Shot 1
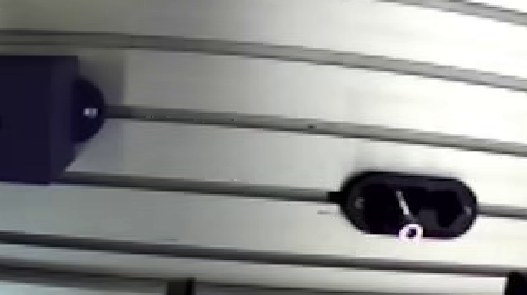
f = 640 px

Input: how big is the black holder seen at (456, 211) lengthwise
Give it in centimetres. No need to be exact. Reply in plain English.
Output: It comes to about 11 centimetres.
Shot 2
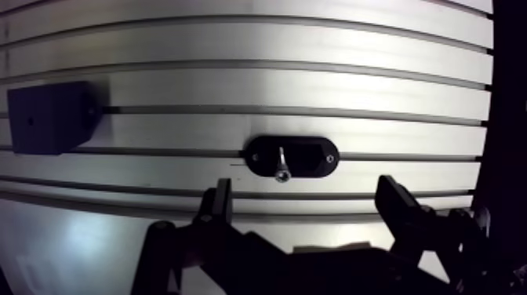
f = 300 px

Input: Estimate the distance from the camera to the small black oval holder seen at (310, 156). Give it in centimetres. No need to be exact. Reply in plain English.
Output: 32 centimetres.
